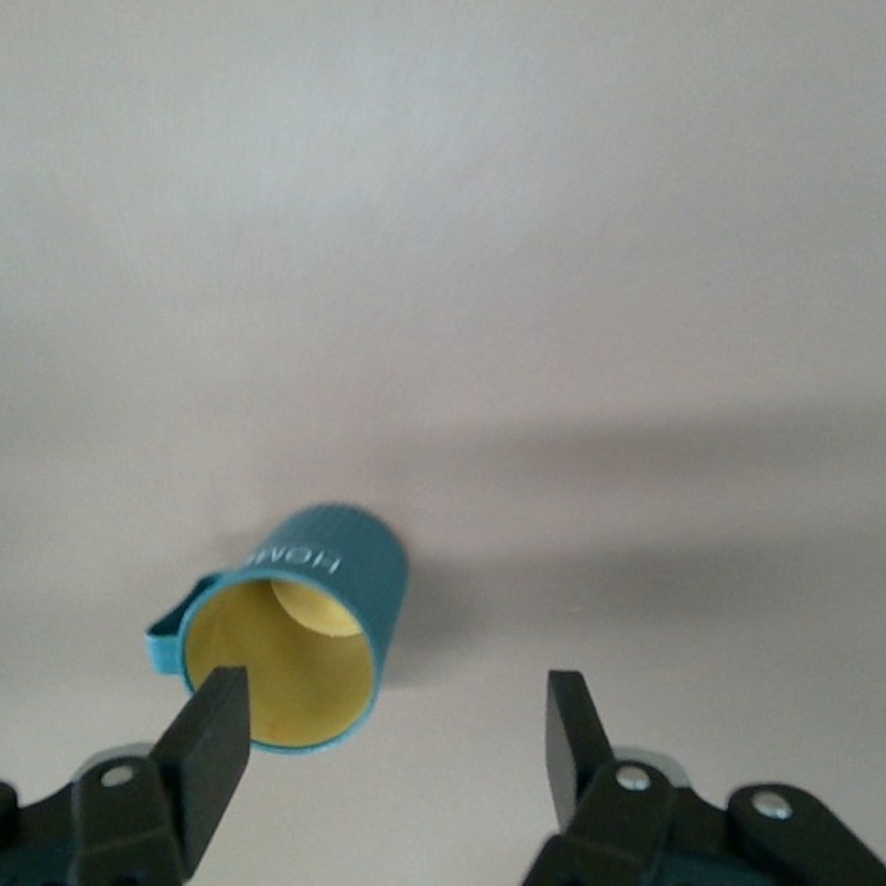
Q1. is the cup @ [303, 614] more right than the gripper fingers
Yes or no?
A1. no

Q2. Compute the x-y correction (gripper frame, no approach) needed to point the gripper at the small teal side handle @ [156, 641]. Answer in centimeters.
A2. 12.0 cm to the left, then 4.9 cm down

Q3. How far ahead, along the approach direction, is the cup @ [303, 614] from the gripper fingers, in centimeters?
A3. 18.9 cm

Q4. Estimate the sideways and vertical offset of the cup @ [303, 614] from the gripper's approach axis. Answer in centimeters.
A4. 6.0 cm to the left, then 4.9 cm down

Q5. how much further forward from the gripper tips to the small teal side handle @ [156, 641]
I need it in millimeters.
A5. 157 mm

